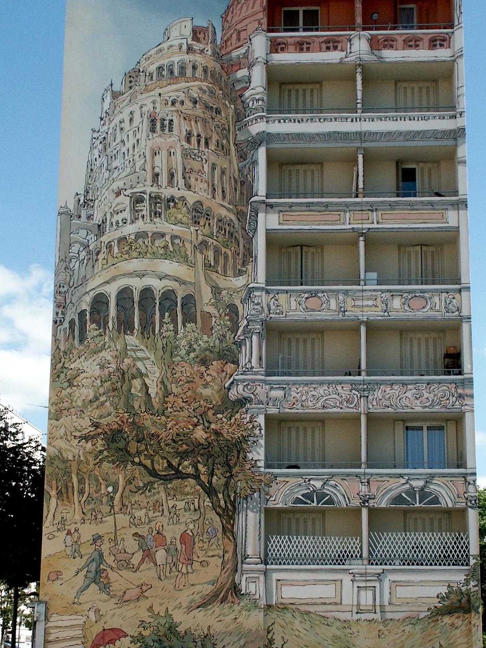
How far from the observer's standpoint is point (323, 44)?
1489 inches

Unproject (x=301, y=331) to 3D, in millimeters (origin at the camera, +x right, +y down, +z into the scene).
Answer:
(2073, 258, 36064)

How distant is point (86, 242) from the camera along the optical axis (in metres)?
37.0

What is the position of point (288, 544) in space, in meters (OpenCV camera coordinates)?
(1.47, 7.19, 33.18)

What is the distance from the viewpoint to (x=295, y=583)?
32.4 meters

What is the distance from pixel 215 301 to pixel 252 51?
949 cm

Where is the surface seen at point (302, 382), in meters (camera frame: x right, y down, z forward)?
(2.01, 1.98, 34.40)

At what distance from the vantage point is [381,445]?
3494 centimetres

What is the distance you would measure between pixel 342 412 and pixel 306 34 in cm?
1406

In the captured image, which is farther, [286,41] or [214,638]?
[286,41]

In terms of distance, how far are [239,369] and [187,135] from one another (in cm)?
888

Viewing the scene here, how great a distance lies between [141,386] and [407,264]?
10.6m

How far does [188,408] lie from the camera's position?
34.5 metres

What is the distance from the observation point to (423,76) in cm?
3815

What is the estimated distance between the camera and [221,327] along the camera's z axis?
35187 mm

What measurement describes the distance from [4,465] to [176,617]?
12.2 m

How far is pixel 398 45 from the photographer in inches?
1483

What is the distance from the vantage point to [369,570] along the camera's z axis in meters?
32.3

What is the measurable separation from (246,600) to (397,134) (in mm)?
17065
